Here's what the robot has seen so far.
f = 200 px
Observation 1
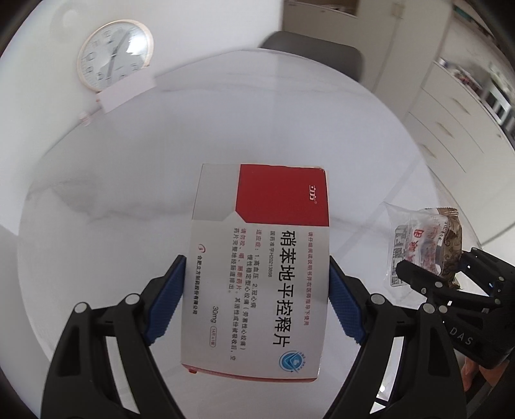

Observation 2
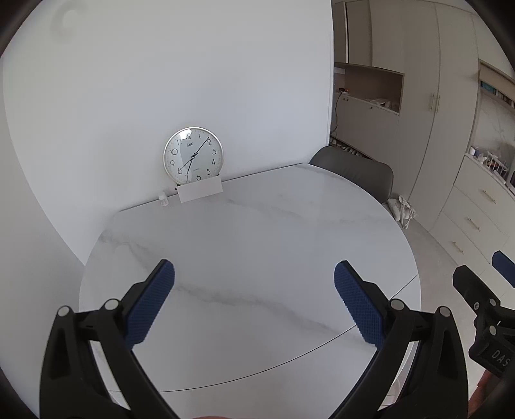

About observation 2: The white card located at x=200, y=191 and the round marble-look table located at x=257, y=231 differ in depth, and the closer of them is the round marble-look table.
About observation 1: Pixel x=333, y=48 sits 60 centimeters from the camera.
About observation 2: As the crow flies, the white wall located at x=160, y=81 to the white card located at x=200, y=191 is 48 centimeters.
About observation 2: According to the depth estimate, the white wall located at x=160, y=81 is 55 centimeters from the camera.
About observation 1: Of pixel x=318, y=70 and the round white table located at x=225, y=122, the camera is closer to the round white table located at x=225, y=122.
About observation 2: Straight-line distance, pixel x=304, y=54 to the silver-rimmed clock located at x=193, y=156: 66 centimeters.
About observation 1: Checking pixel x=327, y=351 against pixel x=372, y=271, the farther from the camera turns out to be pixel x=372, y=271.
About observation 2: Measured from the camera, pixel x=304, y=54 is 65 centimeters away.
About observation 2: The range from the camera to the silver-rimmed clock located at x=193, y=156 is 78 centimeters.
